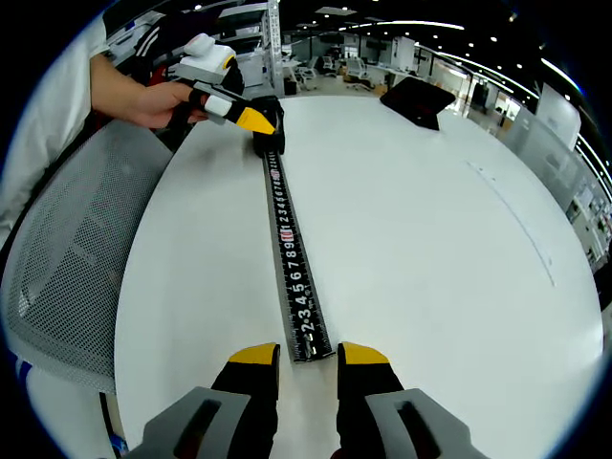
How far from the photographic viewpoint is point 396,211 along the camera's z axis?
0.21 metres

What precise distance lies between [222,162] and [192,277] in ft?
0.65

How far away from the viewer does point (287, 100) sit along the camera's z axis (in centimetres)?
48.6

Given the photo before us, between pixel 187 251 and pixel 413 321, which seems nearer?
pixel 413 321

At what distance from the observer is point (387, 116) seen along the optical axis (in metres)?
0.41

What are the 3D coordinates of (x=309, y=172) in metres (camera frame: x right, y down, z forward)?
(0.001, -0.090, 0.249)

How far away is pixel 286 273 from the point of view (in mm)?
152

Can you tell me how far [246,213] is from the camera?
207 millimetres

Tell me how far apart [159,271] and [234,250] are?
0.09m

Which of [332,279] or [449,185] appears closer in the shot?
[332,279]

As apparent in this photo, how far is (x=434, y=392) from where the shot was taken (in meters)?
0.10

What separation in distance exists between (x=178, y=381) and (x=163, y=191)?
0.26 meters

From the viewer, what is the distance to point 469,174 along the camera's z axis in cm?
26.9

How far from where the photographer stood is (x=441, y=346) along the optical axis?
4.85 inches

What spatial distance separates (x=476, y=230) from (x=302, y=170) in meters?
0.24

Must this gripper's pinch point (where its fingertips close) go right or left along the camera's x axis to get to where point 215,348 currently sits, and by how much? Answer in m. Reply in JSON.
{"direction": "left", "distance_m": 0.075}

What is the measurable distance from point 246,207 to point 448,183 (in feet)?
0.95

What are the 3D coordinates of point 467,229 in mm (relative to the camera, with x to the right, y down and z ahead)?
(196, -17, 194)

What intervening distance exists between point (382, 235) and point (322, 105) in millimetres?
436

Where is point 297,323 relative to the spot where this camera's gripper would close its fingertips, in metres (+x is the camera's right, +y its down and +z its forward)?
(-0.011, -0.008, 0.002)

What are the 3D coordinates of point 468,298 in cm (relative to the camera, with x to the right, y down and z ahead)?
(15.3, 5.3, 14.4)

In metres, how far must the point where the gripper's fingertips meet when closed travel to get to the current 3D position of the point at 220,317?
0.08

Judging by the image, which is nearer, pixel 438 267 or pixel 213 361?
pixel 213 361

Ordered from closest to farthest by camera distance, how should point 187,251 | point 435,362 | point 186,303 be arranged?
1. point 435,362
2. point 186,303
3. point 187,251

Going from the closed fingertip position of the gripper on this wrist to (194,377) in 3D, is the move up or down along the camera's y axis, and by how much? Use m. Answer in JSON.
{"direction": "down", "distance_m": 0.042}

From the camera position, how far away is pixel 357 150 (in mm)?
286

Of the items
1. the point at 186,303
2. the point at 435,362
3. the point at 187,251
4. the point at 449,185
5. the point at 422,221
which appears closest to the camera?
the point at 435,362
